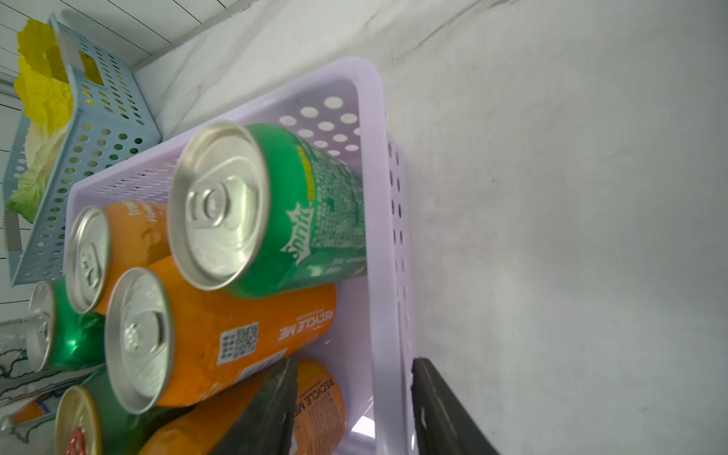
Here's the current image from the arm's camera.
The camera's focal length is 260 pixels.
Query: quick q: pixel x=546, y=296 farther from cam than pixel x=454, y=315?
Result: no
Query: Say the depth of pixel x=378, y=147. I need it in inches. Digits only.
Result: 3.8
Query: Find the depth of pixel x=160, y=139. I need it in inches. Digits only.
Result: 13.2
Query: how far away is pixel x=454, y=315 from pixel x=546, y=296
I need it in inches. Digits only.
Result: 1.9
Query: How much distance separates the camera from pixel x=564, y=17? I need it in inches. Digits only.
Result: 5.4
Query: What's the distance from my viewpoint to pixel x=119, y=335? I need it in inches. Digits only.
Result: 4.5
